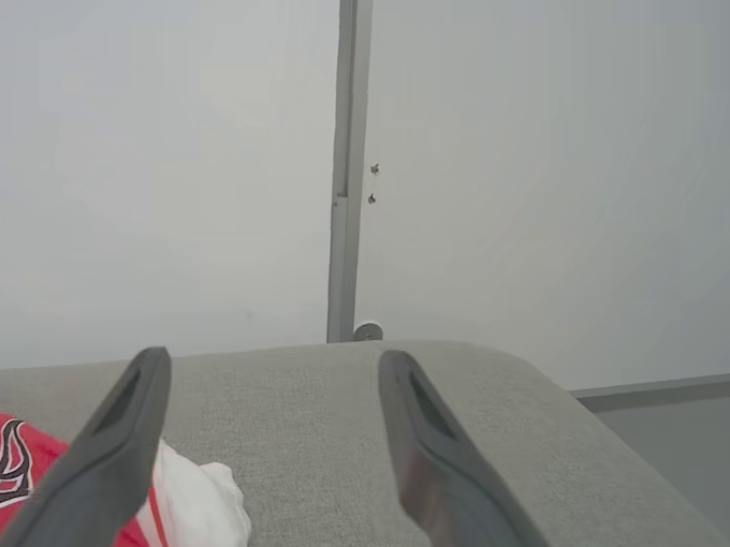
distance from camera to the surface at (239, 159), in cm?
55.8

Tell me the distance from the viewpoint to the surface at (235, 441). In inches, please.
13.5

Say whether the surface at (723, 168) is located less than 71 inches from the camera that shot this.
Yes

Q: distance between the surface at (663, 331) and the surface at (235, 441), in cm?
87.6

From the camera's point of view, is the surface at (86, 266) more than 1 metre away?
No

